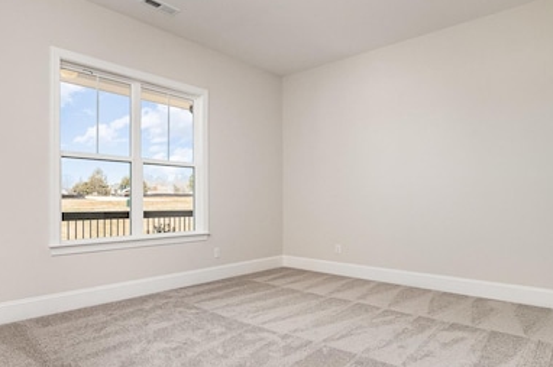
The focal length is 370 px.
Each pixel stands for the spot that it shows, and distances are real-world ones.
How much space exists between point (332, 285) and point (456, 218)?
4.99 ft

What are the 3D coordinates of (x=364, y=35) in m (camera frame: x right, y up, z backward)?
(0.95, 1.69, -4.50)

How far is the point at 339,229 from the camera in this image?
5158 millimetres

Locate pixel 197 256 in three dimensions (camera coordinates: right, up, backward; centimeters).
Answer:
(-99, -89, -436)

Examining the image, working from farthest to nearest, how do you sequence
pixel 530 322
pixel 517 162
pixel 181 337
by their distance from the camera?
pixel 517 162 → pixel 530 322 → pixel 181 337

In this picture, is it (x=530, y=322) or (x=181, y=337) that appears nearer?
(x=181, y=337)

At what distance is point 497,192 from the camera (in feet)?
13.5

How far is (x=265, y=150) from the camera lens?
17.9 ft

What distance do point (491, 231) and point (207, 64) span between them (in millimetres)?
3669

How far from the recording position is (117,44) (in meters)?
3.61

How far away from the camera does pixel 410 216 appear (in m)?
4.61

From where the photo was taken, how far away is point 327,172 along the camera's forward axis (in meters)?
5.31

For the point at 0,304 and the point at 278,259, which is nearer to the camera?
the point at 0,304

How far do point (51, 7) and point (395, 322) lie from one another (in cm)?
405

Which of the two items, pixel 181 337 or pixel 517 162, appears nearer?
pixel 181 337

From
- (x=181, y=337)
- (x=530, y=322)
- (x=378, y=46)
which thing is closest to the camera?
(x=181, y=337)

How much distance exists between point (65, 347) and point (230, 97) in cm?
357

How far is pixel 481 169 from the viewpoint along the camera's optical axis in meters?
4.22

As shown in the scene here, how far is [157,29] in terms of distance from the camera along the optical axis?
4.00m

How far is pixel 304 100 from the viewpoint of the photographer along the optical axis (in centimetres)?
557

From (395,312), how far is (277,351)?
4.74 feet

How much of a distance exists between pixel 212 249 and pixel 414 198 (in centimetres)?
248

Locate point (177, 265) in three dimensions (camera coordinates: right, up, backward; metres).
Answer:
(-1.17, -0.95, -4.11)
